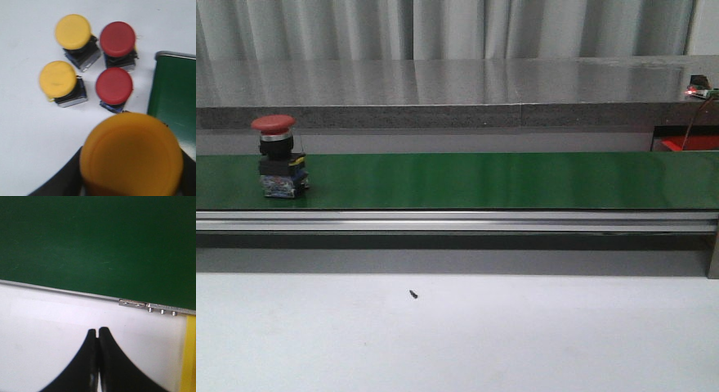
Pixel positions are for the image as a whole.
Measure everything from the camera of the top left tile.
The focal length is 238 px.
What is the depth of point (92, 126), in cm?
30.6
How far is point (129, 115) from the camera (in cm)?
9.6
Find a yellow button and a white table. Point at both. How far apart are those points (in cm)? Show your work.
Yellow button: at (131, 164), depth ≈ 9.0 cm
White table: at (15, 136), depth ≈ 30.6 cm
Gap in the image plane ≈ 14.5 cm
Depth gap = 30.6 - 9.0 = 21.6 cm
Straight-line distance = √(gap in the image plane² + depth gap²) = √(14.5² + 21.6²) = 26.0 cm
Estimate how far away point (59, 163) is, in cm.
29.9
